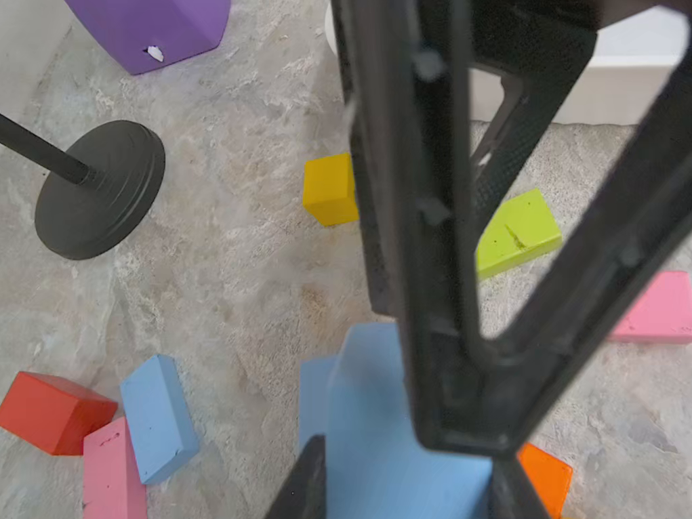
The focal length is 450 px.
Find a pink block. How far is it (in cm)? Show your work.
Location: (112, 487)
Opposite edges: (84, 489), (145, 488)
Apparent size = √((145 - 84)² + (489 - 488)²) = 61 px
Real size ≈ 3.3 cm
Depth = focal length · real size / apparent size = 450 · 3.3 / 61 = 24.3 cm
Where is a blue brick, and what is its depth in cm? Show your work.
Location: (163, 433)
Opposite edges: (144, 362), (172, 473)
Apparent size = √((172 - 144)² + (473 - 362)²) = 114 px
Real size ≈ 6.0 cm
Depth = focal length · real size / apparent size = 450 · 6.0 / 114 = 23.7 cm
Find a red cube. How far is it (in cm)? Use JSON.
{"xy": [49, 410], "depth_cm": 25.9}
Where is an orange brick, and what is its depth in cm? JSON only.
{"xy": [547, 470], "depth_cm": 18.9}
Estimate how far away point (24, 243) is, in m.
0.370
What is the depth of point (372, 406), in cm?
8.7
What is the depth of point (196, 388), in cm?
26.8
